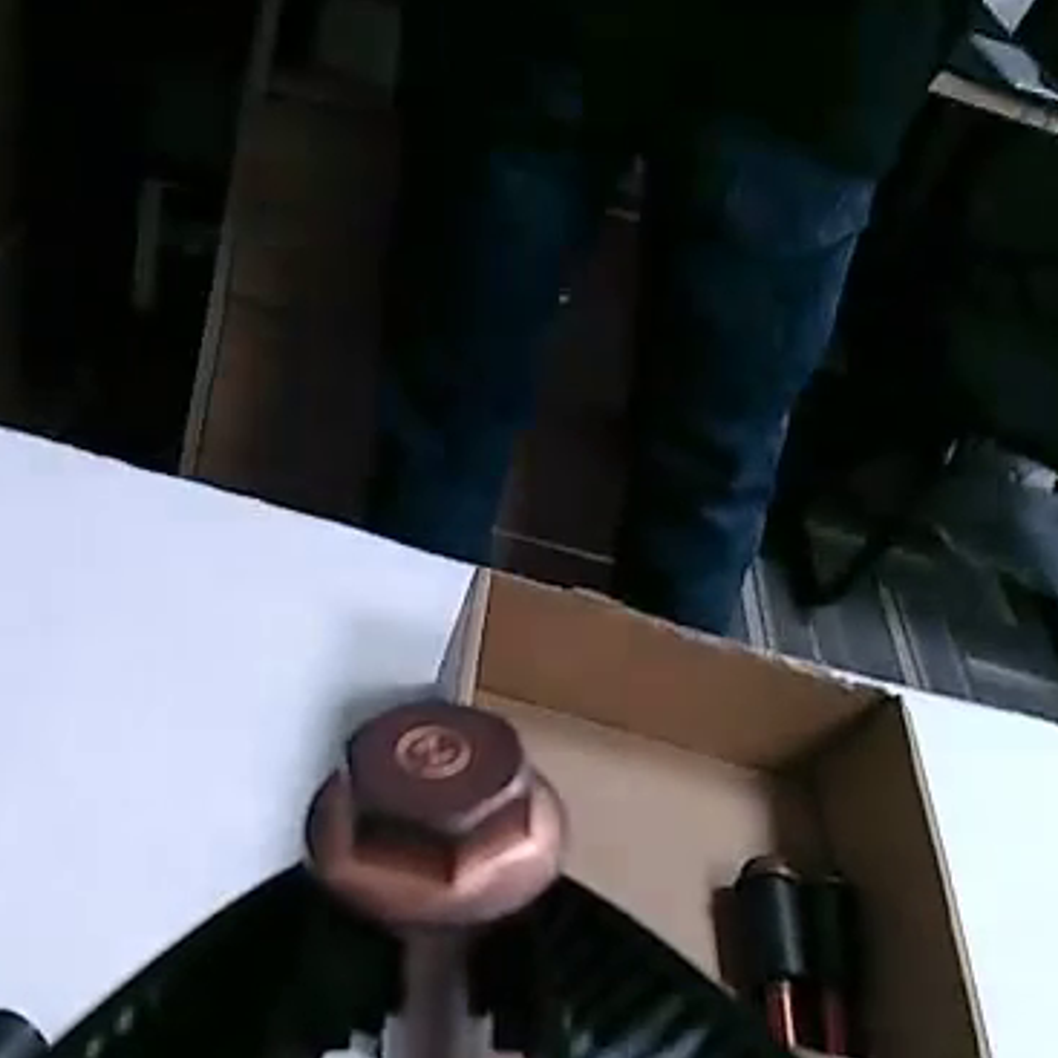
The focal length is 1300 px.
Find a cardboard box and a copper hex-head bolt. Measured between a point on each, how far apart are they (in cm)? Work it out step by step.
Cardboard box: at (699, 753), depth ≈ 46.4 cm
Copper hex-head bolt: at (436, 820), depth ≈ 10.8 cm
Gap across the image ≈ 8.1 cm
Depth gap = 46.4 - 10.8 = 35.6 cm
Total distance = √(gap across the image² + depth gap²) = √(8.1² + 35.6²) = 36.5 cm
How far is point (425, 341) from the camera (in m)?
1.04
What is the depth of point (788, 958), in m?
0.39
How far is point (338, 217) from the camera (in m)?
1.13
